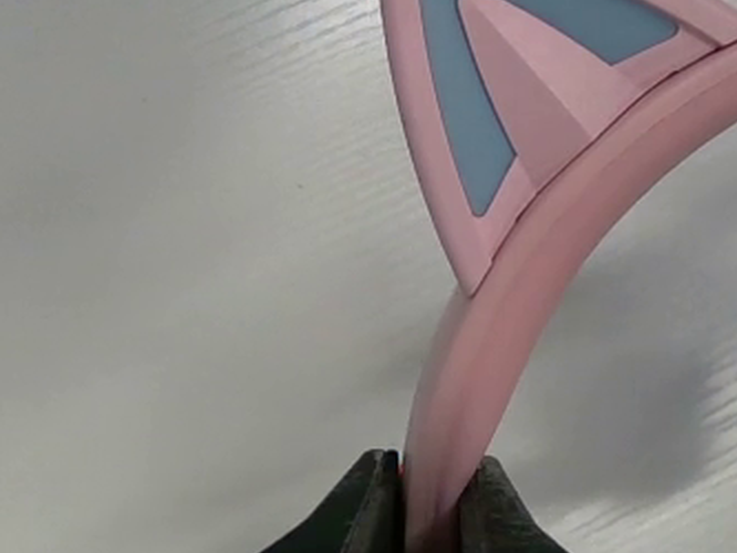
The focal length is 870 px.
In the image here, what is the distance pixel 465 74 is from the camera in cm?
12.1

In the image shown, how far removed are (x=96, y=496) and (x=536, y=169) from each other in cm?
19.4

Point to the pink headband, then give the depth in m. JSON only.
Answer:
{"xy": [514, 306], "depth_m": 0.120}

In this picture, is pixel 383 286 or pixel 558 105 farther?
pixel 383 286

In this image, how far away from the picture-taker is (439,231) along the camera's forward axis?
0.403 ft

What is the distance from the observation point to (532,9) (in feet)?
0.39

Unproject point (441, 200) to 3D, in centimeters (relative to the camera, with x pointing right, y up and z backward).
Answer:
(1.0, 1.0, -12.2)

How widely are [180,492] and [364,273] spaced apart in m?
0.09

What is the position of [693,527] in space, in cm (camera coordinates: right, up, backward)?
(10.9, -8.4, -27.3)

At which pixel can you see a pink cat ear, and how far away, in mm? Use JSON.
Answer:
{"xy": [514, 43], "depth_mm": 120}

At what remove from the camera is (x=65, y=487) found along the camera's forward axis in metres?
0.26

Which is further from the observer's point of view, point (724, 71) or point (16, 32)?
point (16, 32)

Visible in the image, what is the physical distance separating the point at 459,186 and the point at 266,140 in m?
0.15

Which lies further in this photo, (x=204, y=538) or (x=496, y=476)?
(x=204, y=538)

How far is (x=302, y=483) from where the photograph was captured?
0.872 feet

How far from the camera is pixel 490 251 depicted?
121mm

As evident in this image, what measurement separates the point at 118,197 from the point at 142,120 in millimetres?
23

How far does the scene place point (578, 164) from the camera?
0.392 feet

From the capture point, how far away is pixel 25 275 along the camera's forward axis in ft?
0.85
